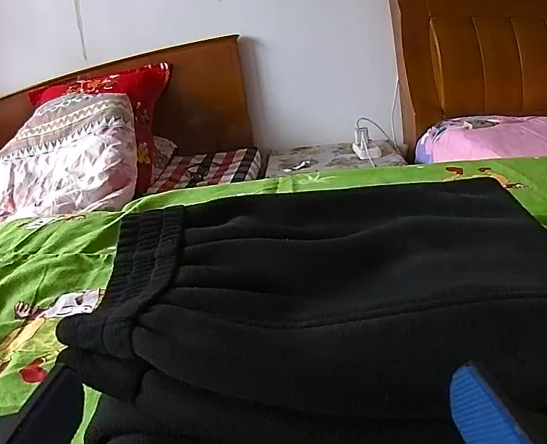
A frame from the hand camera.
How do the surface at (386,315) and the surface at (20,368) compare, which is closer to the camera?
surface at (386,315)
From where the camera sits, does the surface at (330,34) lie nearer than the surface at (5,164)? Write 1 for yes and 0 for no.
0
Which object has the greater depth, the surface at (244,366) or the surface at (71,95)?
surface at (71,95)
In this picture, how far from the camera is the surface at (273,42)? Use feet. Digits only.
5.3
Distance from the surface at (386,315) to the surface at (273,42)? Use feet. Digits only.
5.3
